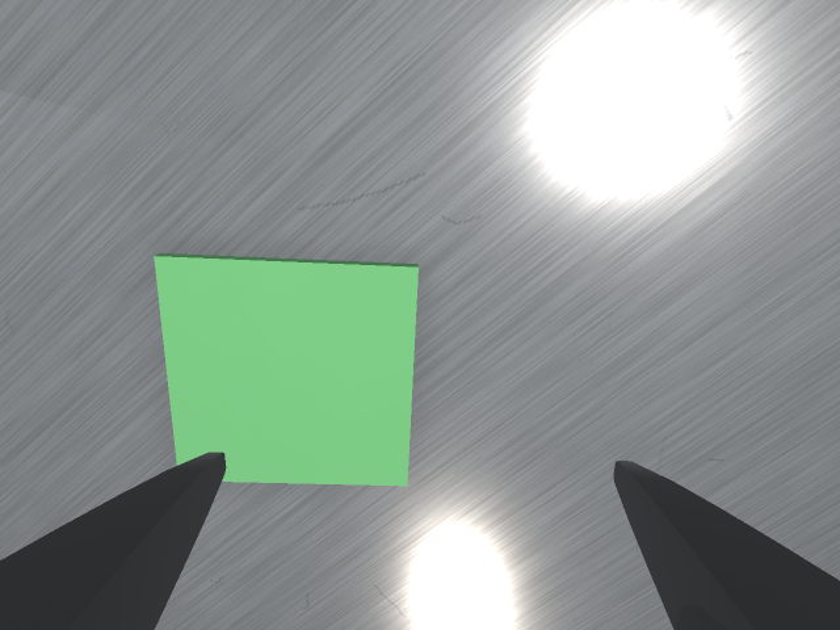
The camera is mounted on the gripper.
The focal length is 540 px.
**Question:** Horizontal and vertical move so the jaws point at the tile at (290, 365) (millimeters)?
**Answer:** 39 left and 8 up

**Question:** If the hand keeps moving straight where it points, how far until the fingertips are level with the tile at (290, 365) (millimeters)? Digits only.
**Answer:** 39

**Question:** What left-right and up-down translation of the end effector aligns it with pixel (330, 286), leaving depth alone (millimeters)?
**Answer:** 26 left and 32 up

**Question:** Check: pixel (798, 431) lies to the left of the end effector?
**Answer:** No.

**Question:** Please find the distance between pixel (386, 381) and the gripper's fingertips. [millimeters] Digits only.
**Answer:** 41

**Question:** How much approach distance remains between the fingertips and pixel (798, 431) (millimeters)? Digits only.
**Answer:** 49

